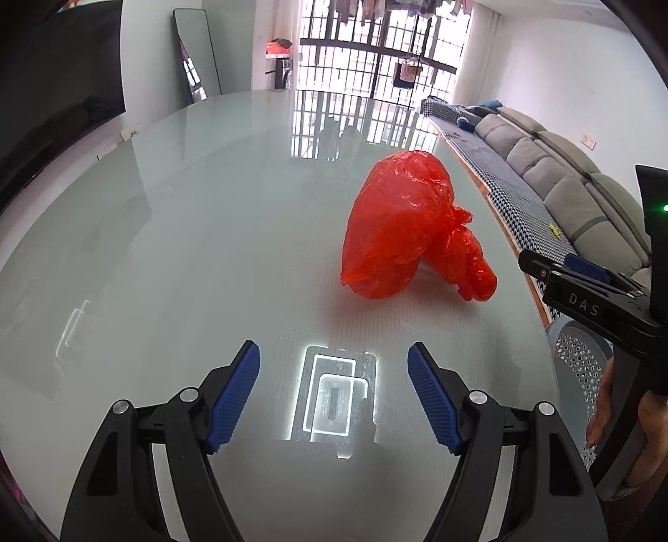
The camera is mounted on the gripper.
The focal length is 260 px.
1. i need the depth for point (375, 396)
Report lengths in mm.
156 mm
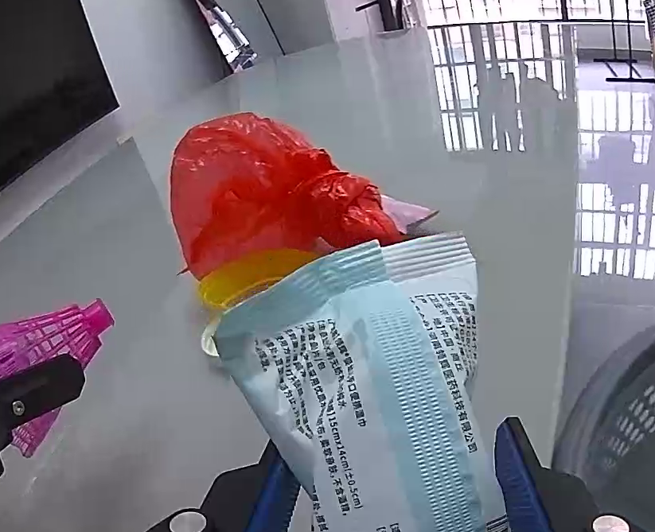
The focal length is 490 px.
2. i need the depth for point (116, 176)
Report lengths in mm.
720 mm
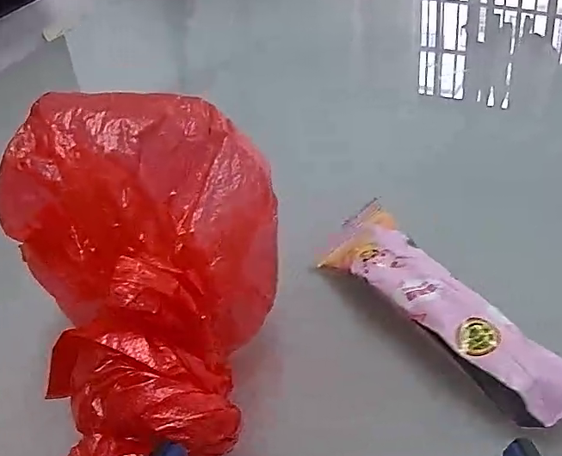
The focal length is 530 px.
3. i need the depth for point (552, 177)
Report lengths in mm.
282 mm
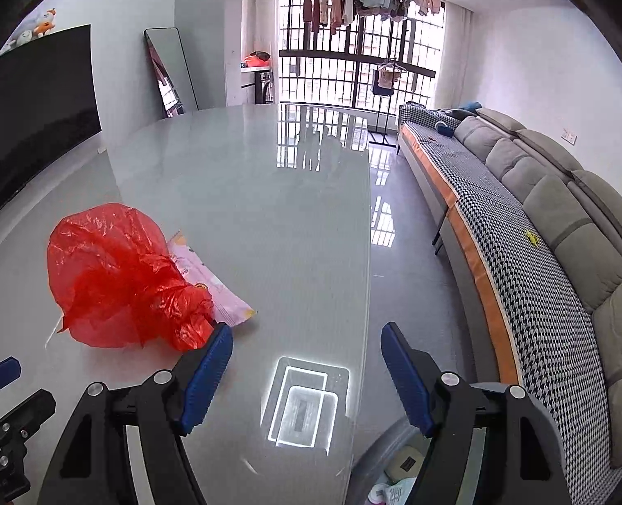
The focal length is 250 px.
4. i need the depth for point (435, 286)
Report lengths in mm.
1230 mm
